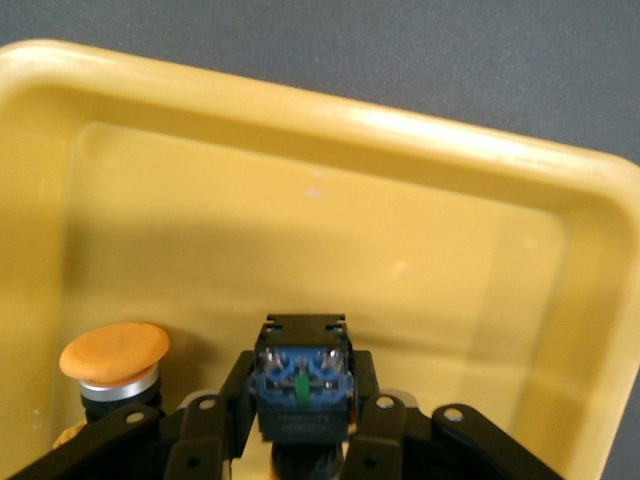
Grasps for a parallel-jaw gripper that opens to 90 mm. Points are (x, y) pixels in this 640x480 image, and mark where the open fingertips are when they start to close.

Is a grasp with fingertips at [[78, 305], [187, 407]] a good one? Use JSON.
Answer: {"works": true}

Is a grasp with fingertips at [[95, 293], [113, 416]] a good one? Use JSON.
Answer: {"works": true}

